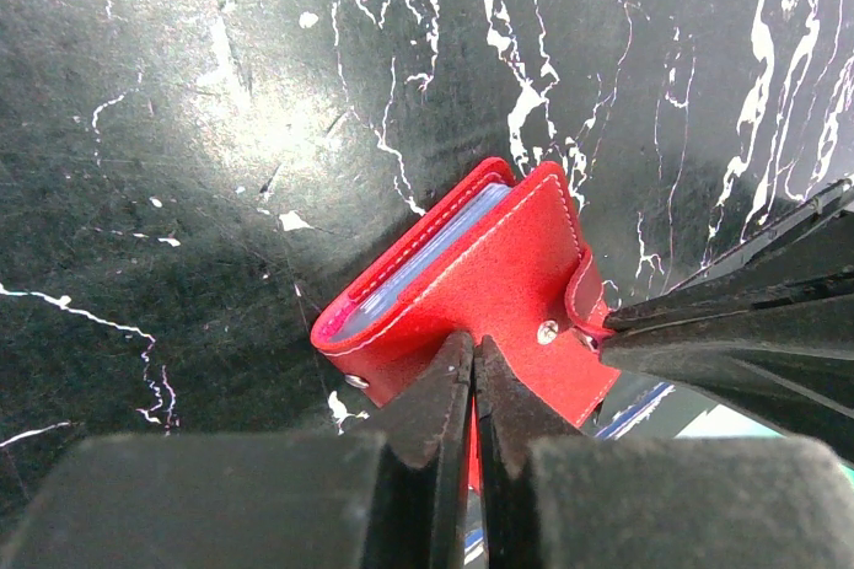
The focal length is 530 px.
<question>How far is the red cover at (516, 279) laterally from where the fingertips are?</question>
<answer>13 millimeters to the right.</answer>
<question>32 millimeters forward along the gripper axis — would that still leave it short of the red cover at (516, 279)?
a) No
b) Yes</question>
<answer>a)</answer>
